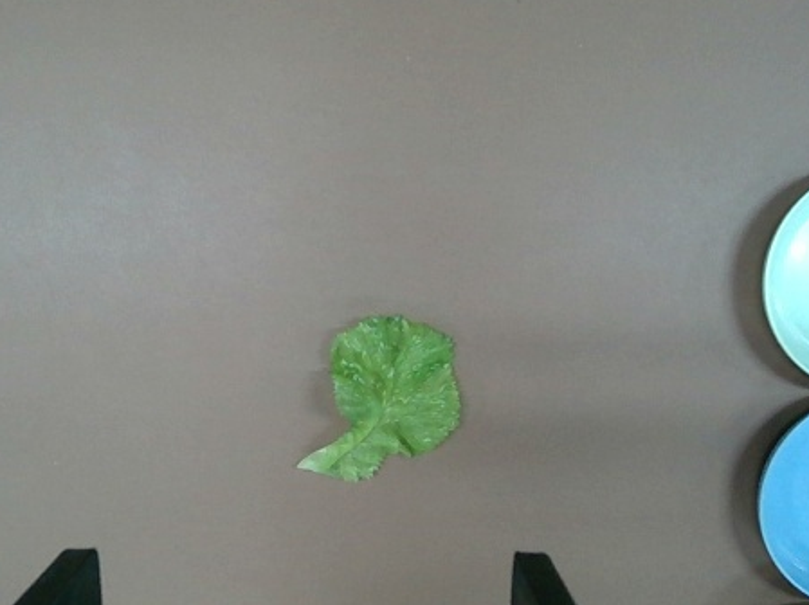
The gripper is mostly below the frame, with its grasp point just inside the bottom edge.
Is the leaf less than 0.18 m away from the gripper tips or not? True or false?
False
